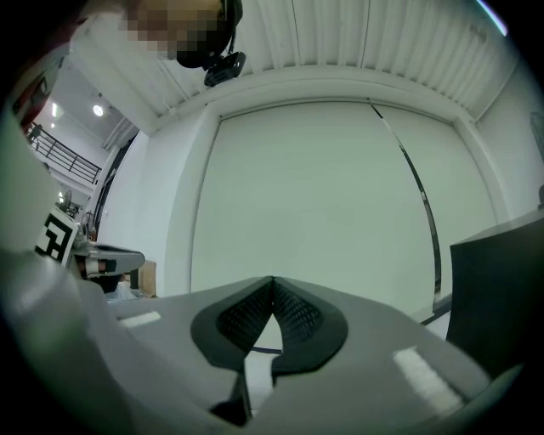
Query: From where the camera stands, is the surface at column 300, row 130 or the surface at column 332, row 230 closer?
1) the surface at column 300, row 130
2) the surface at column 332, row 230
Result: 2
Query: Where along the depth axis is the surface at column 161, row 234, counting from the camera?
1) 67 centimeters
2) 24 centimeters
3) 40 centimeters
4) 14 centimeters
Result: 1
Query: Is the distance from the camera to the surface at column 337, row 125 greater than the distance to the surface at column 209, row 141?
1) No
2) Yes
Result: 1
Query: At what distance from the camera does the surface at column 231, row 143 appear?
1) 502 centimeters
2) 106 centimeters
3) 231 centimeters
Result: 2
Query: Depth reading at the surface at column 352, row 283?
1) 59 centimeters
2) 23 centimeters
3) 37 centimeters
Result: 1
